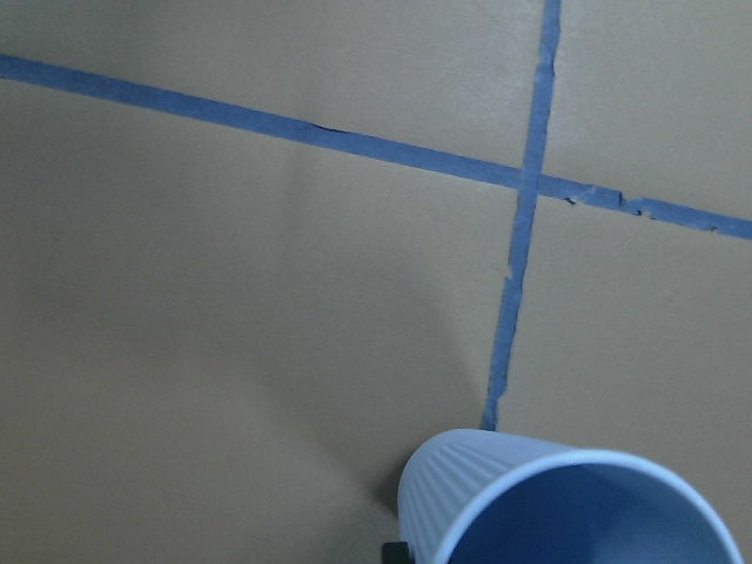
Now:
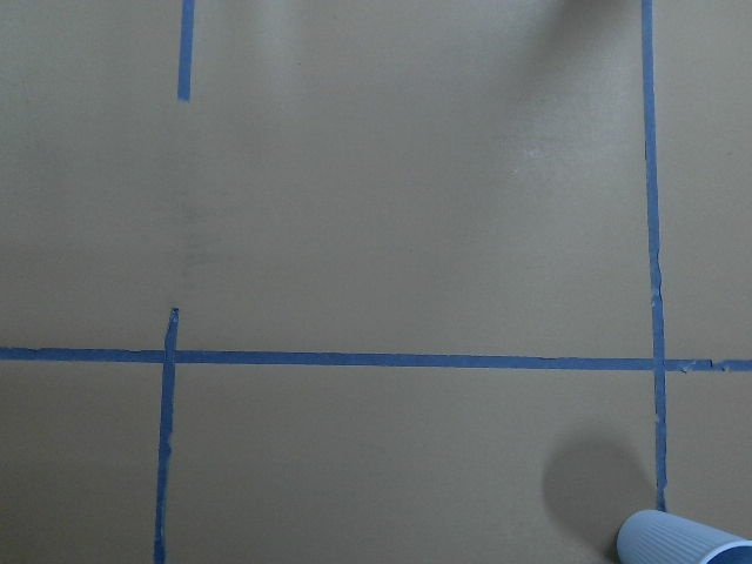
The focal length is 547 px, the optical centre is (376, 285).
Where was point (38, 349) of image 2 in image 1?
out of view
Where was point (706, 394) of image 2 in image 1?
[604, 248]
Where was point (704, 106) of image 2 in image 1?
out of view
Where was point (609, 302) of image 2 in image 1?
[459, 57]
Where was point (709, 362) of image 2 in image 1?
[617, 196]
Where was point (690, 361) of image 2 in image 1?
[585, 187]
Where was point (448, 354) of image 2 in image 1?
[137, 82]
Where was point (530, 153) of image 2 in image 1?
out of view
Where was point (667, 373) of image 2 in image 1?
[542, 198]
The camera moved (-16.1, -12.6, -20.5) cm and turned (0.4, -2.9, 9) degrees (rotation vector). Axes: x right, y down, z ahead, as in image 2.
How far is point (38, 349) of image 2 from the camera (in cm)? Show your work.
In image 1: out of view, so can't triangulate
Depth by eye: about 41.8 cm
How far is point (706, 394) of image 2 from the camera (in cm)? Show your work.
In image 1: (604, 248)
Lens distortion: small
Corrected for the turn = (604, 248) rotated by (-0.4, 2.9, -9) degrees = (628, 213)
Disparity in y = 213 - 394 = -181 px
Pixels from centre = 213 - 285 = -72 px
Depth = (focal length * move down - pixels from centre * move ahead) / disparity = (547 * (-12.6) - (-72) * (-20.5)) / (-181) = (-6892.2 - 1476) / (-181) = -8368.2 / (-181) = 46.2 cm
